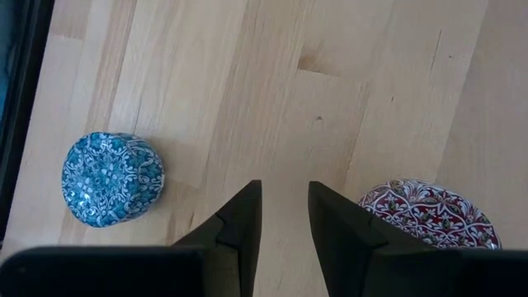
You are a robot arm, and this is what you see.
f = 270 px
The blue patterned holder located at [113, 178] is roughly 6 cm across.
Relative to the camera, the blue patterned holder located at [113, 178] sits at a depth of 16 cm.
